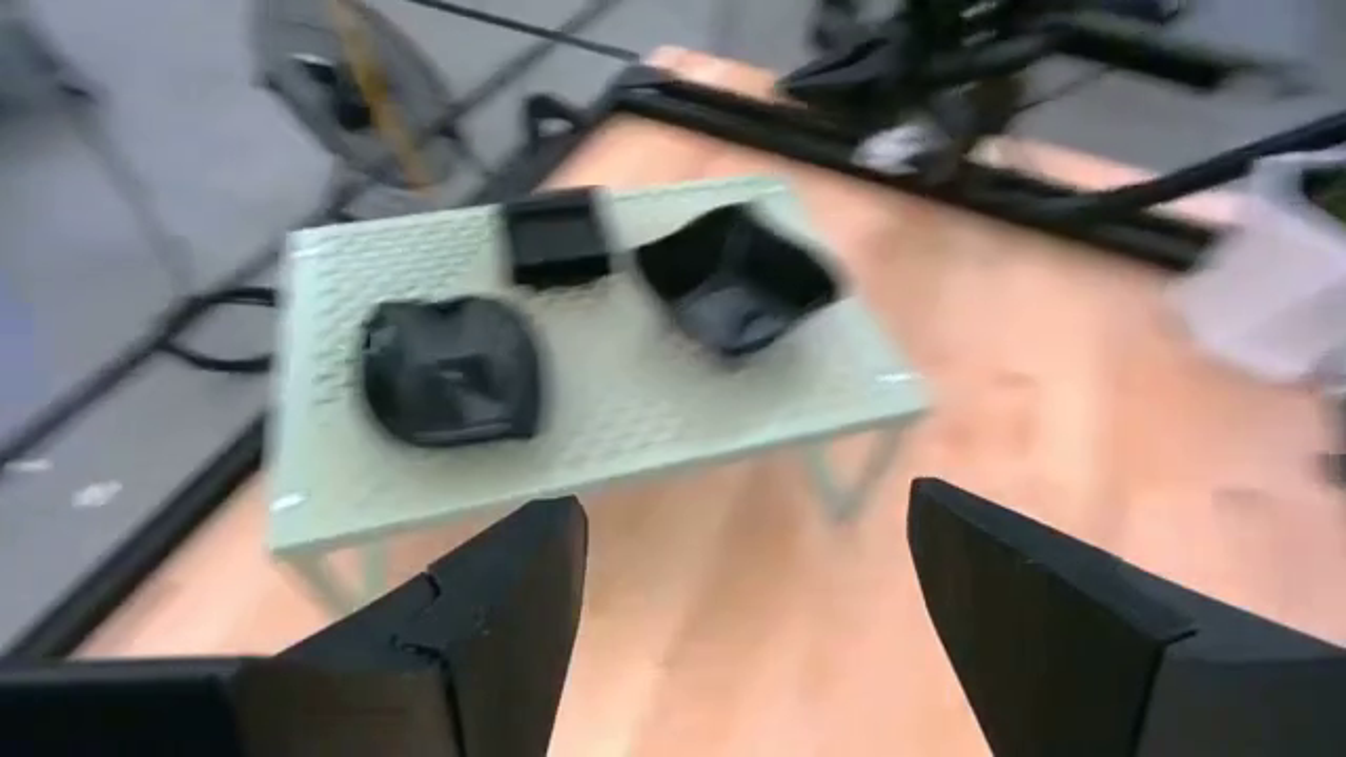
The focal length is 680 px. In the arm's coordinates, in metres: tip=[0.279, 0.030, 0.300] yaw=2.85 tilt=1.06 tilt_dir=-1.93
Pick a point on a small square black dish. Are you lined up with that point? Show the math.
Small square black dish: pixel (554, 228)
Going straight down, the gripper lands: below the image
Offset right in the image ≈ -0.066 m
Offset up in the image ≈ 0.260 m
Image right, in the arm's axes = (cos(yaw), sin(yaw)) = (cos(2.85), sin(2.85)) = (-0.958, 0.287)
Image up, in the arm's axes = (-sin(yaw), cos(yaw)) = (-0.287, -0.958)
Move = offset right · image right + offset up · image up = -0.066 · (-0.958, 0.287) + 0.260 · (-0.287, -0.958) = (-0.011, -0.268) m
Target = tip + move = (0.279, 0.030) + (-0.011, -0.268) = (0.268, -0.238) m
Distance to move = √((-0.011)² + (-0.268)²) = 0.268 m
Lined up (within 0.02 m)? 0.268 ≥ 0.02, so no
